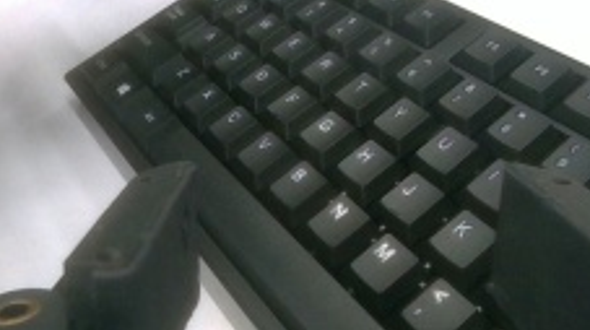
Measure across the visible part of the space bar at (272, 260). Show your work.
Actual span ≈ 1.6 cm
Edge pixels: (251, 279), (294, 241)
Span in the image = √((294 − 251)² + (279 − 241)²) = 57 px
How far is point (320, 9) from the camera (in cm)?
22.1
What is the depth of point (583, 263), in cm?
7.3
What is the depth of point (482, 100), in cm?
17.3
